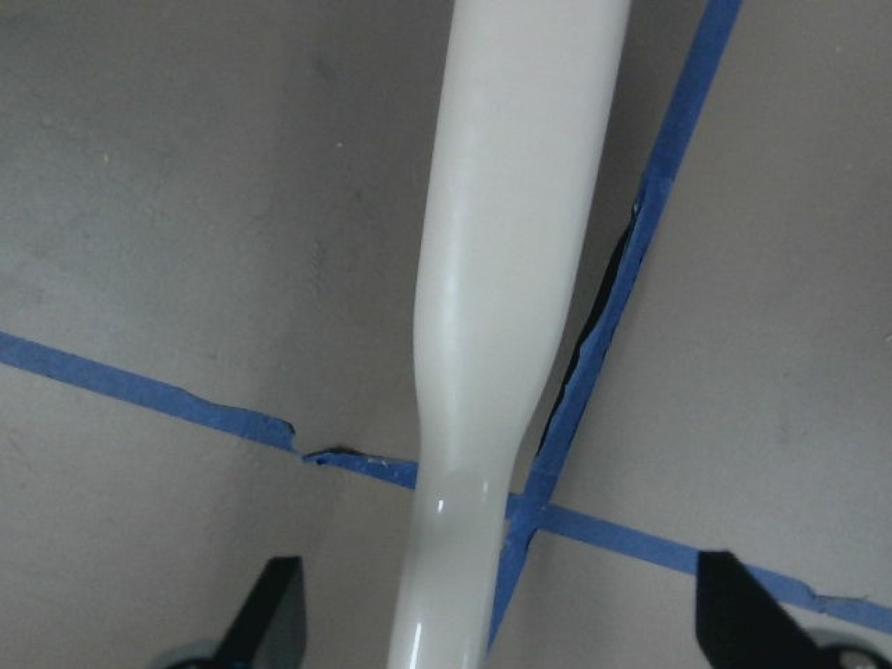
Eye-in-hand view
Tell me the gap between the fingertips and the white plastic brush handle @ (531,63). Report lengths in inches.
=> 4.8 inches.
